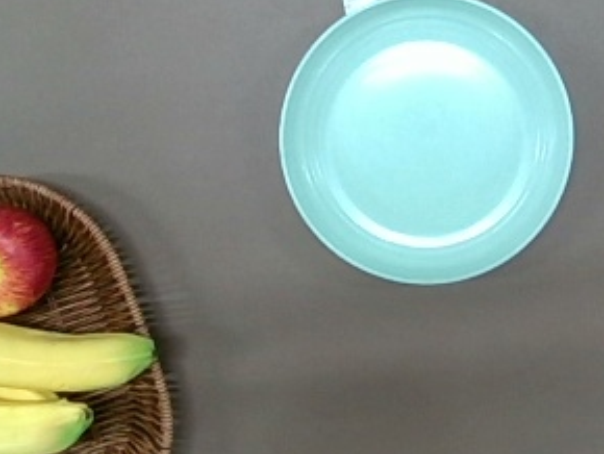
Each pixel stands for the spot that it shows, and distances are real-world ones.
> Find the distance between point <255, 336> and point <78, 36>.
Roughly 0.250 metres in a straight line.
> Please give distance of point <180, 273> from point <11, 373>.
Looks like 0.128 metres.
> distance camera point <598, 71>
0.536 metres or so.
